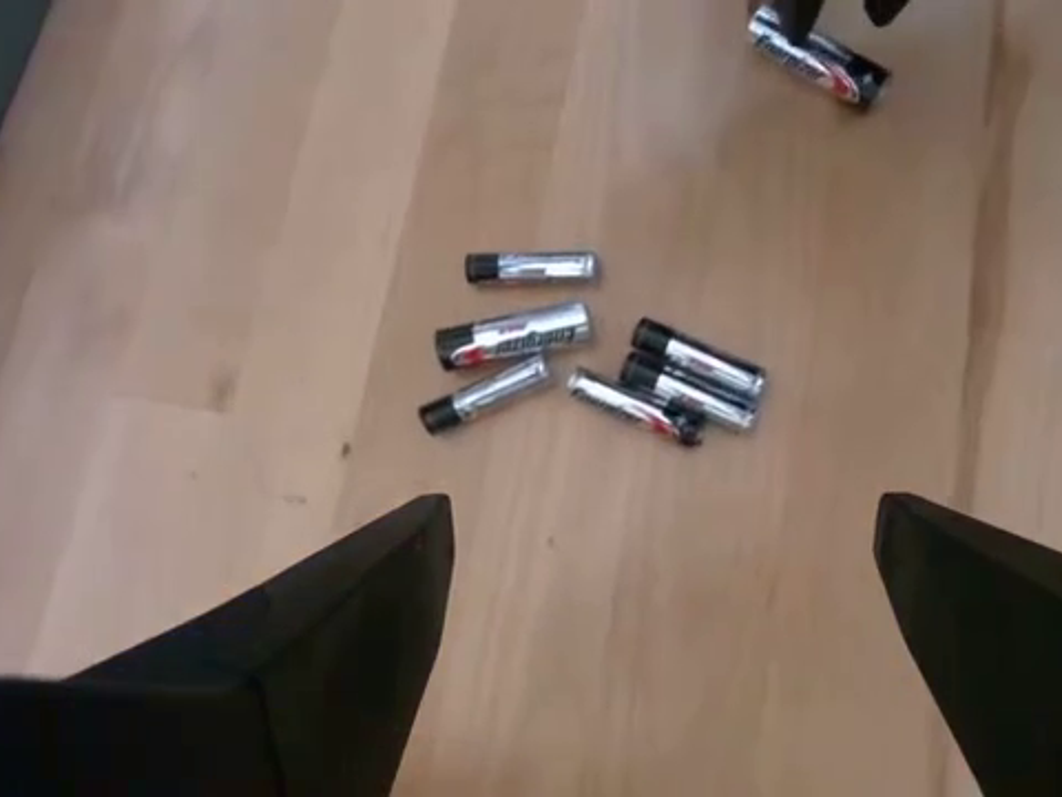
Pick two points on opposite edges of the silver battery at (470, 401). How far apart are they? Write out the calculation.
Real size ≈ 4.3 cm
Endpoints: (423, 423), (546, 368)
Apparent size = √((546 - 423)² + (423 - 368)²) = 135 px
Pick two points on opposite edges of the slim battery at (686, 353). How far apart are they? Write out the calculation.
Real size ≈ 4.3 cm
Endpoints: (636, 328), (762, 391)
Apparent size = √((762 - 636)² + (391 - 328)²) = 141 px
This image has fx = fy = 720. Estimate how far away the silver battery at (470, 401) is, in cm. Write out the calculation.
Depth = focal length × real size / apparent size = 720 × 4.3 / 135 = 22.9 cm
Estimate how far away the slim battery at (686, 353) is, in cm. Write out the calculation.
Depth = focal length × real size / apparent size = 720 × 4.3 / 141 = 22.0 cm
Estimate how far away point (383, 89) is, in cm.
25.9
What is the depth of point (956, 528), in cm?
9.3
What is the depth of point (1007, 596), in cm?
7.8
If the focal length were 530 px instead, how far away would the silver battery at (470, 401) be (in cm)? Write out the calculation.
Depth = focal length × real size / apparent size = 530 × 4.3 / 135 = 16.9 cm
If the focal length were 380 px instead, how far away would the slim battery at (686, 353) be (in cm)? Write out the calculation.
Depth = focal length × real size / apparent size = 380 × 4.3 / 141 = 11.6 cm
